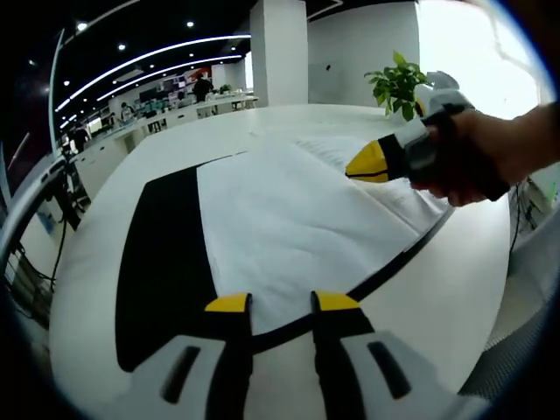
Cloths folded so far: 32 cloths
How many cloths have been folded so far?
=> 32 cloths
Say how much deeper the spot at x=398, y=82 sits than point x=320, y=180.
=> About 31.9 cm
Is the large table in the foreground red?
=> No, the table is white.
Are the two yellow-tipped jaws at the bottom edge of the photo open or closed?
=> Open
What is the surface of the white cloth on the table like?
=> The white cloth has soft wrinkles and creases across its surface.
